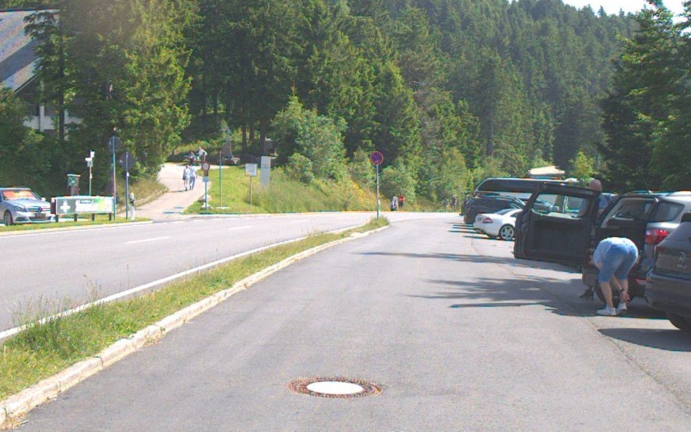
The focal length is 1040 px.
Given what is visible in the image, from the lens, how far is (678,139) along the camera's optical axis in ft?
86.6

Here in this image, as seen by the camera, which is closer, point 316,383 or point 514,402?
point 514,402

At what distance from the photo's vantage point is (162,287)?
45.3ft

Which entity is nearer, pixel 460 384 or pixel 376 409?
pixel 376 409

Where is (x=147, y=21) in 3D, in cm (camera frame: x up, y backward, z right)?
(1025, -5663, -1098)

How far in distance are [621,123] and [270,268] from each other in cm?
4048

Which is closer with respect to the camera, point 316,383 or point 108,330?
point 316,383

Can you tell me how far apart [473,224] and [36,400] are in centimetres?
3777

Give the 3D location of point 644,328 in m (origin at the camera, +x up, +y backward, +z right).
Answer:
(-1.22, -12.18, 3.43)

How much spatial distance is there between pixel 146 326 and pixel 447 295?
6138 millimetres

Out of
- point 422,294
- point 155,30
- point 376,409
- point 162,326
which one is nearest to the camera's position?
point 376,409

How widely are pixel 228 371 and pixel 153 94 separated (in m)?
53.0

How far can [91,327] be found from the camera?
8991 mm

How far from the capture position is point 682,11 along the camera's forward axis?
27.9 metres

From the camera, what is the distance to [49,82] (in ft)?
227

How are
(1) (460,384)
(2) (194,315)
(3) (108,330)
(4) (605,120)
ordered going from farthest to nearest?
1. (4) (605,120)
2. (2) (194,315)
3. (3) (108,330)
4. (1) (460,384)

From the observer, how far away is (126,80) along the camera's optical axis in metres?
60.9

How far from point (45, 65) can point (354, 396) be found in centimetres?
6592

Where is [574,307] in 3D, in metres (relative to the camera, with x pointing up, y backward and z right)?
(-1.15, -13.93, 3.02)

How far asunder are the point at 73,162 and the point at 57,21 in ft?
53.1

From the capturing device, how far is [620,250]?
13.5 metres

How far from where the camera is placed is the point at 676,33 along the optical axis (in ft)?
93.1

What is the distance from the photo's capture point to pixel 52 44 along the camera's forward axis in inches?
2779
